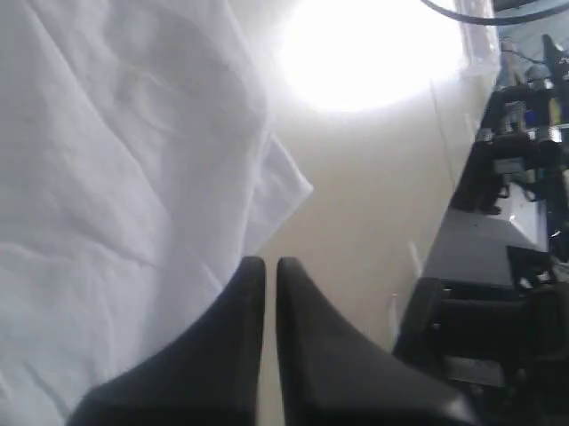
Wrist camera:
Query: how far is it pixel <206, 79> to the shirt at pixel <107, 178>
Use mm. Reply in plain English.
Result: Straight-line distance, pixel <206, 79> to the shirt at pixel <107, 178>: 100 mm.
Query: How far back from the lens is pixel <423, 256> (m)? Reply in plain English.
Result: Seen from the camera, pixel <423, 256> lies at a depth of 0.622 m.
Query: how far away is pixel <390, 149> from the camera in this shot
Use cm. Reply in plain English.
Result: Pixel <390, 149> is at a depth of 54.4 cm.
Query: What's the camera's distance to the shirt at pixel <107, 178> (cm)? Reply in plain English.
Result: Seen from the camera, the shirt at pixel <107, 178> lies at a depth of 21.2 cm.
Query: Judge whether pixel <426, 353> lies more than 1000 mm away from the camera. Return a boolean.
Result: False
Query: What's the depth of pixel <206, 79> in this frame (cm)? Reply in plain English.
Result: The z-distance from the camera to pixel <206, 79> is 27.9 cm.
